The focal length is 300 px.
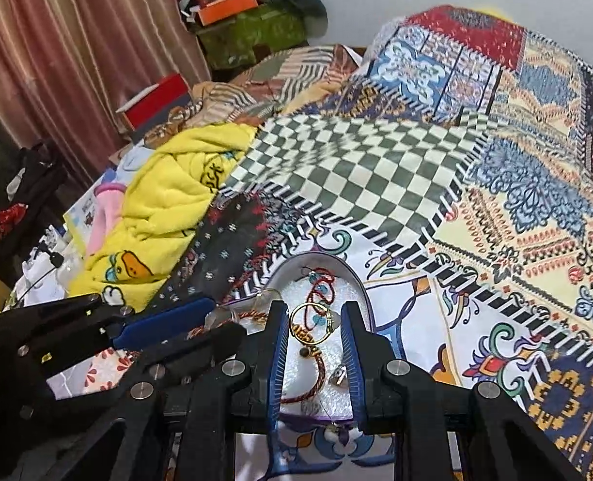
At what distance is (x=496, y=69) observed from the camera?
1.257 ft

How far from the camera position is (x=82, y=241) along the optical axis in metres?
0.64

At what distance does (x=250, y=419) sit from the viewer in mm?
65

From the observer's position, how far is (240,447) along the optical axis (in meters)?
0.14

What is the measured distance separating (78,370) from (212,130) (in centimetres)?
42.4

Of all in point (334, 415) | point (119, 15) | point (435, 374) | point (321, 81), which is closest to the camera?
point (334, 415)

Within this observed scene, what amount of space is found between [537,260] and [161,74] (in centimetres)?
183.9

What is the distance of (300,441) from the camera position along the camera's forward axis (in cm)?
13.9

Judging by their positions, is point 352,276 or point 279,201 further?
point 279,201

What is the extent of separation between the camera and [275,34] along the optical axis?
125.6 centimetres

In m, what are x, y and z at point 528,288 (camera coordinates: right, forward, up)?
(0.142, 0.142, -0.030)

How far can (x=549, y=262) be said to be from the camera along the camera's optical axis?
0.468 feet

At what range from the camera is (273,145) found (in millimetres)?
338

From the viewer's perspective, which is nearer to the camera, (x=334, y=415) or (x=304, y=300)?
(x=334, y=415)

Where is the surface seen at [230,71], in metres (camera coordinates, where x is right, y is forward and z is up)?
(-0.378, 1.454, 0.938)

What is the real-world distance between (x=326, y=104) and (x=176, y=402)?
1.455ft

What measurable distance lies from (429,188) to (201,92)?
865mm

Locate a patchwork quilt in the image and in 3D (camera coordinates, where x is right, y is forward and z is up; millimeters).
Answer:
(368, 170), at (56, 224, 55)
